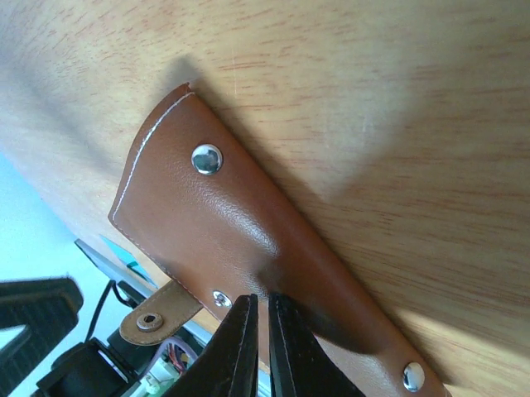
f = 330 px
### The gripper should point straight at the small metal stud at pixel (x=207, y=157). How far must it move in each in-plane direction in cm?
1.3 cm left, 4.8 cm up

### What translation of the gripper, in its own frame, lands the fingertips on the brown card holder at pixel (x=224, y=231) in cm?
1.1 cm left, 2.7 cm up, 0.0 cm forward

### At what distance from the camera does the small metal stud at pixel (x=207, y=157) appear in cm?
7.2 cm

